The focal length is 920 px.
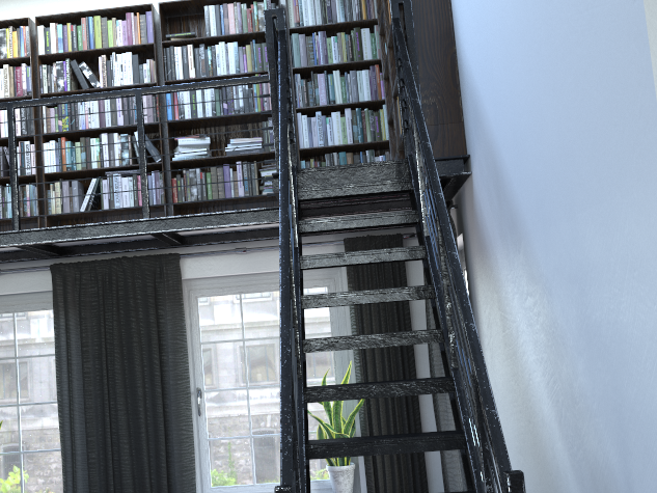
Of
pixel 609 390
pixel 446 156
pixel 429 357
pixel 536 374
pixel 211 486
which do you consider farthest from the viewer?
pixel 211 486

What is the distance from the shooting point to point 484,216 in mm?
4191

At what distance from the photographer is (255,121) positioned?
6.57 m

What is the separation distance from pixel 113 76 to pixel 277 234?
1608mm

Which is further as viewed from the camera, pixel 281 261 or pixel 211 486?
pixel 211 486

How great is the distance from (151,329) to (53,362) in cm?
87

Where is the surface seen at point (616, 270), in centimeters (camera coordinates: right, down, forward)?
(69, 6, 227)

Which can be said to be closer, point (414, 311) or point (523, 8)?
point (523, 8)

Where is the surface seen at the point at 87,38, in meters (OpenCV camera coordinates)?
(-1.71, -1.48, 6.41)

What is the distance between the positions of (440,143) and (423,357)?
2282mm

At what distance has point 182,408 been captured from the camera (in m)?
6.32

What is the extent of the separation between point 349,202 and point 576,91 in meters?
3.15

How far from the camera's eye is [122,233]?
221 inches

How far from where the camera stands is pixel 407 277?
6478 millimetres

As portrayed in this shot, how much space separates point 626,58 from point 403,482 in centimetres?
463

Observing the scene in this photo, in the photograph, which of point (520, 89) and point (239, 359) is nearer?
point (520, 89)

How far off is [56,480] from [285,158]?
13.0 ft

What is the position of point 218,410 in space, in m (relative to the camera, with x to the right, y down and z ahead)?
(-0.79, 1.17, 6.56)

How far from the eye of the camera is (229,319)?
662 cm

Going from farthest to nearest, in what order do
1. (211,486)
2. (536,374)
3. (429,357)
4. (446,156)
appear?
(211,486)
(429,357)
(446,156)
(536,374)

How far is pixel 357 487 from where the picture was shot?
6.47m

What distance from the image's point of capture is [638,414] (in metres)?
2.20

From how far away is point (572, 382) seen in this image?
2.82 meters
